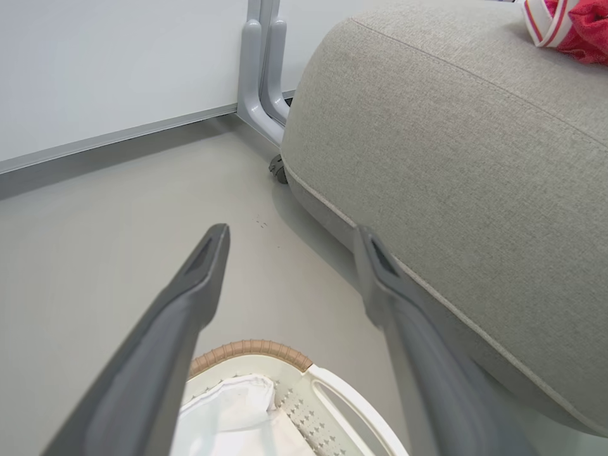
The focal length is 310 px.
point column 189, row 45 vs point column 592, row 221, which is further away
point column 189, row 45

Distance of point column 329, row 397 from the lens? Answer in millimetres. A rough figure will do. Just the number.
256

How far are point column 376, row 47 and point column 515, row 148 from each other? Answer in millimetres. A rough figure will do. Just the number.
171

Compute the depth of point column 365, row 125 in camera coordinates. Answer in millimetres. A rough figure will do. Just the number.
345

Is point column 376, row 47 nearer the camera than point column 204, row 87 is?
Yes

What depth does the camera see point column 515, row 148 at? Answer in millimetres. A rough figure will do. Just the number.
272

